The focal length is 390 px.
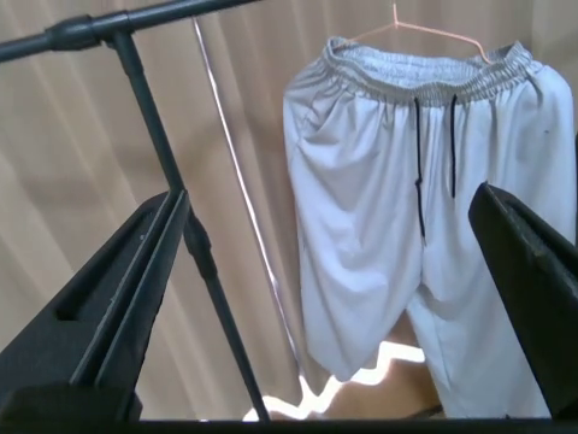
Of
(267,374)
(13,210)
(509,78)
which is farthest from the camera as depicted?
(267,374)

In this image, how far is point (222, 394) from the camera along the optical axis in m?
1.05

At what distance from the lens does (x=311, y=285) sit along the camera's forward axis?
0.72m

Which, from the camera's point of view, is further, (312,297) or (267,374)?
(267,374)

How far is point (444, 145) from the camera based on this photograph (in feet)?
1.56

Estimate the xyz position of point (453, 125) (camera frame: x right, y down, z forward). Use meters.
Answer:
(0.194, -0.107, 0.457)

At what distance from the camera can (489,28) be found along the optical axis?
0.80 m

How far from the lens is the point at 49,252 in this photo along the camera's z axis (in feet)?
2.45

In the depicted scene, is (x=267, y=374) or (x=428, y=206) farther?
(x=267, y=374)

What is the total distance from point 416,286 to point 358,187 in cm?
18.3

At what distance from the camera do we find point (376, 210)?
58.9 cm

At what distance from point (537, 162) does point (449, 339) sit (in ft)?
1.10

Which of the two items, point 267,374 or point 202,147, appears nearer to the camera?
point 202,147

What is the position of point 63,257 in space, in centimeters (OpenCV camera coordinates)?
(-43.1, 7.7, 75.7)

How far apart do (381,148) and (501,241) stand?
16.81 inches

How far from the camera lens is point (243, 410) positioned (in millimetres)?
1115

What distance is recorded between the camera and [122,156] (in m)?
0.70

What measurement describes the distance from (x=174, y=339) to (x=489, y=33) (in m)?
0.96

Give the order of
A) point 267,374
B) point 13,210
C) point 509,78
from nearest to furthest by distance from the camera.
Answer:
1. point 509,78
2. point 13,210
3. point 267,374

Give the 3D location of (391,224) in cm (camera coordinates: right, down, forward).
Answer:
(15.1, 1.1, 57.4)

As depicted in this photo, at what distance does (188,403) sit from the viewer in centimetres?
102.9

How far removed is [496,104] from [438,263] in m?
0.23

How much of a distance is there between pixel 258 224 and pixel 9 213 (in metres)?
0.45
